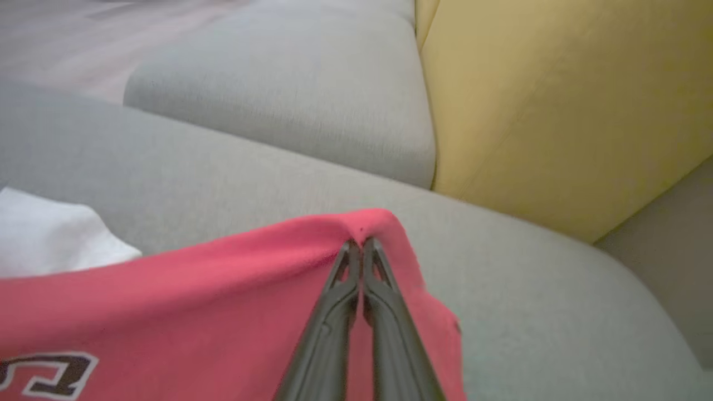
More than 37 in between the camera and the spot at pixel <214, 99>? no
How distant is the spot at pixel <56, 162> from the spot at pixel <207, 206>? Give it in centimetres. 13.4
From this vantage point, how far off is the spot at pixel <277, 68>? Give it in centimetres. 48.5
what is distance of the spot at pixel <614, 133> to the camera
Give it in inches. 13.7
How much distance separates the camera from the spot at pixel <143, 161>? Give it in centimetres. 24.4
